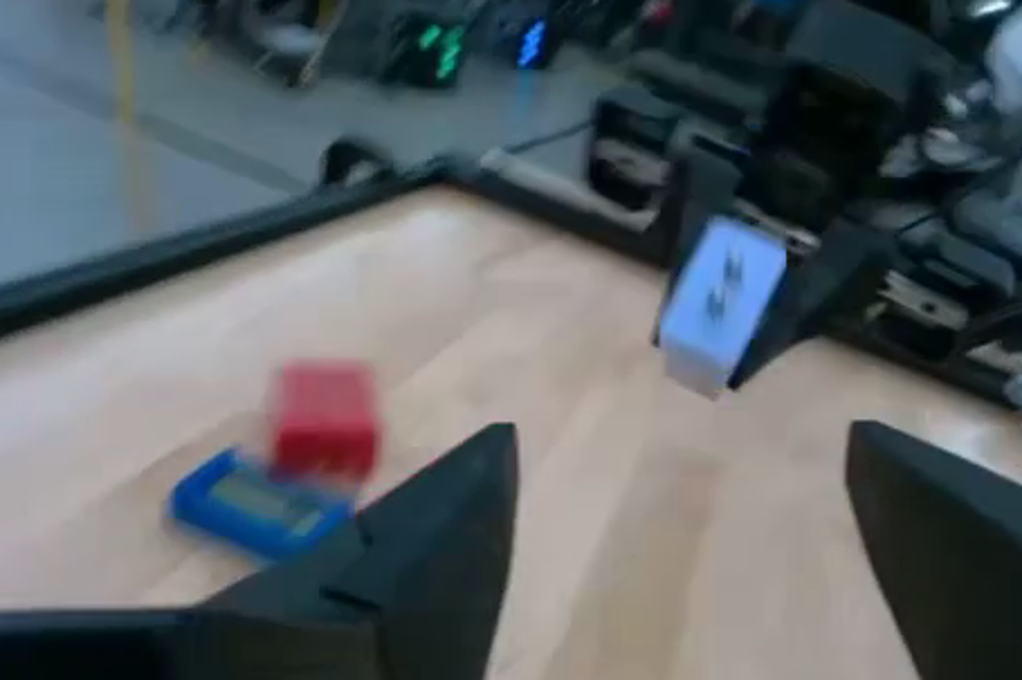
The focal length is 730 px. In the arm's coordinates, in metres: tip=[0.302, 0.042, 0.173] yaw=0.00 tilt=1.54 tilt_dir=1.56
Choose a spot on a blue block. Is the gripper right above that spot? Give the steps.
Blue block: at (724, 315)
Going straight down, the gripper lands: below the image
Gap right in the image: about 0.026 m
Gap up in the image: about 0.096 m
Image right, in the arm's axes = (cos(yaw), sin(yaw)) = (cos(0.00), sin(0.00)) = (1.000, 0.000)
Image up, in the arm's axes = (-sin(yaw), cos(yaw)) = (0.000, 1.000)
Move = gap right * image right + gap up * image up = 0.026 * (1.000, 0.000) + 0.096 * (0.000, 1.000) = (0.026, 0.096) m
New position = tip + move = (0.302, 0.042) + (0.026, 0.096) = (0.328, 0.138) m
Distance to move = sqrt(0.026^2 + 0.096^2) = 0.099 m
Lined up (within 0.02 m)? 0.099 >= 0.02, so no
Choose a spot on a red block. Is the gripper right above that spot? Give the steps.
Red block: at (324, 416)
Going straight down, the gripper lands: below the image
Gap right in the image: about -0.102 m
Gap up in the image: about 0.195 m
Image right, in the arm's axes = (cos(yaw), sin(yaw)) = (cos(0.00), sin(0.00)) = (1.000, 0.000)
Image up, in the arm's axes = (-sin(yaw), cos(yaw)) = (0.000, 1.000)
Move = gap right * image right + gap up * image up = -0.102 * (1.000, 0.000) + 0.195 * (0.000, 1.000) = (-0.102, 0.195) m
New position = tip + move = (0.302, 0.042) + (-0.102, 0.195) = (0.200, 0.237) m
Distance to move = sqrt((-0.102)^2 + 0.195^2) = 0.220 m
Lined up (within 0.02 m)? 0.220 >= 0.02, so no
